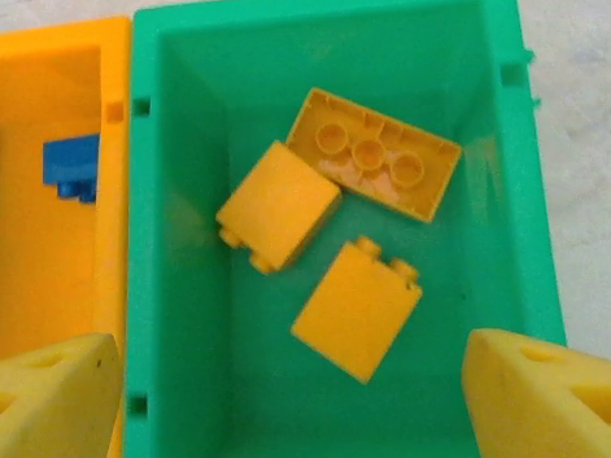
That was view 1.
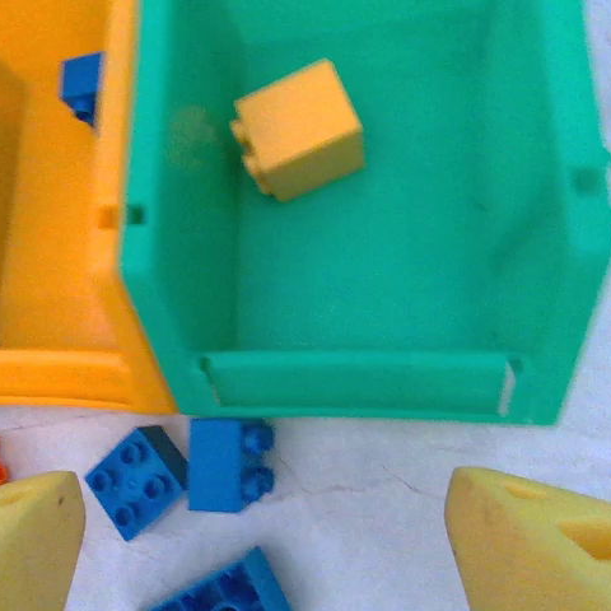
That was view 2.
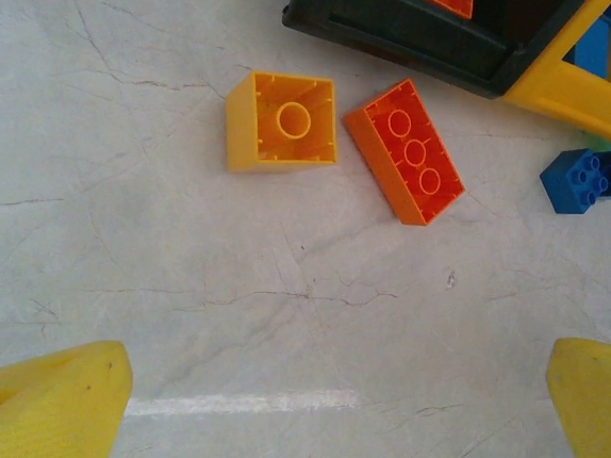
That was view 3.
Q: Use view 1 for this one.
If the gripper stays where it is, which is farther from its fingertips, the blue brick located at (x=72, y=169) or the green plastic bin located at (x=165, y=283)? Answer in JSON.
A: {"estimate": "blue brick"}
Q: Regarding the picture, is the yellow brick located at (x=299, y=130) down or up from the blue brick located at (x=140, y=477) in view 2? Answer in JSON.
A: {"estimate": "up"}
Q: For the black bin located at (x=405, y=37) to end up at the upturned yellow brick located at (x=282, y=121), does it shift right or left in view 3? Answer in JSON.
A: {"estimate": "left"}
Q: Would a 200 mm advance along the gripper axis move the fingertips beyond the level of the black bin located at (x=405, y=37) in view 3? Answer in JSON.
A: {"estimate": true}
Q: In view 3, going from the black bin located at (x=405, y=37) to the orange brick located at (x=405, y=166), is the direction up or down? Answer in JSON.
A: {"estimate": "down"}
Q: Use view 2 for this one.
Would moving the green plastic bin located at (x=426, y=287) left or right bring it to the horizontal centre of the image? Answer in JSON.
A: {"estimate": "left"}
